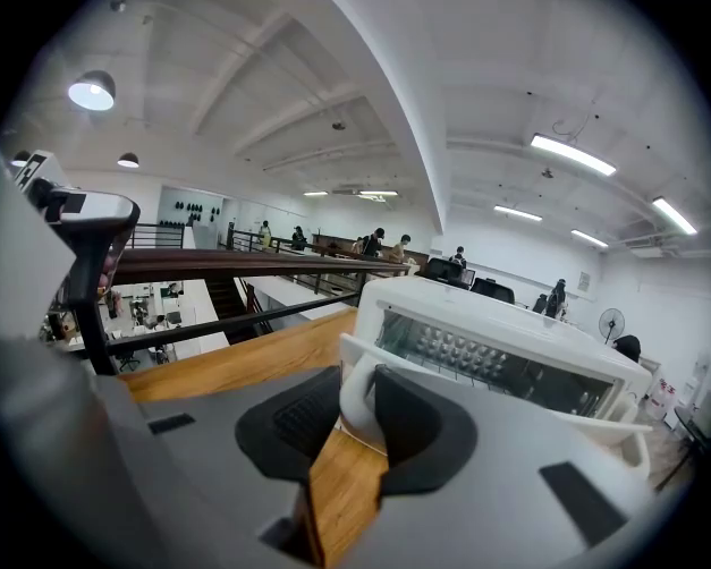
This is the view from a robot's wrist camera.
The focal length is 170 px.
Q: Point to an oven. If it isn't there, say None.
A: x=500, y=334
